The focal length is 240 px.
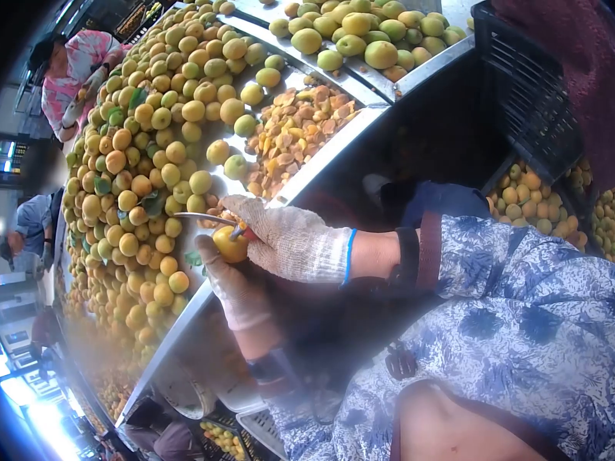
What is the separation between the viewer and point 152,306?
16.17 inches

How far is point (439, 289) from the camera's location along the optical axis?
0.221m

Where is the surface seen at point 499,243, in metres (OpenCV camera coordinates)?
(0.192, 0.012, 0.181)

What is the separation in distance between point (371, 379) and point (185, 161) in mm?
484

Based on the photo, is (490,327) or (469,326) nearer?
(490,327)

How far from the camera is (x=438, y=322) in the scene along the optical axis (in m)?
0.222

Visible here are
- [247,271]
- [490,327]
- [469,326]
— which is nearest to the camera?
[490,327]

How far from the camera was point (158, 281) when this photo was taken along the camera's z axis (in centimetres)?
44.5

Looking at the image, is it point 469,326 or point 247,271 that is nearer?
point 469,326

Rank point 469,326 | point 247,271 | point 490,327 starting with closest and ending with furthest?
point 490,327 < point 469,326 < point 247,271

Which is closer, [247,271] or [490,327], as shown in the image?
[490,327]

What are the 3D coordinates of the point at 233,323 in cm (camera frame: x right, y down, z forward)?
(-9.5, 11.4, 26.9)

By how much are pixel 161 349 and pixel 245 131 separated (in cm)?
52.3

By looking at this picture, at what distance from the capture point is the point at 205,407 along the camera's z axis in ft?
1.879

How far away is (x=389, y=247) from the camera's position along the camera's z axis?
0.224 meters

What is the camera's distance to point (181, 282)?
0.434 m

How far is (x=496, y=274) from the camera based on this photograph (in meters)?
0.183

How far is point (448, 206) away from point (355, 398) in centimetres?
26.0

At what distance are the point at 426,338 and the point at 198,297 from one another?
0.379m

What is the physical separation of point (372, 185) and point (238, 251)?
1.686 ft

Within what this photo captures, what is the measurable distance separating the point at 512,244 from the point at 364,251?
0.521 ft

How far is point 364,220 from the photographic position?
64.8cm

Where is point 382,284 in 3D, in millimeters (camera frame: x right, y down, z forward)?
(88, 64, 264)
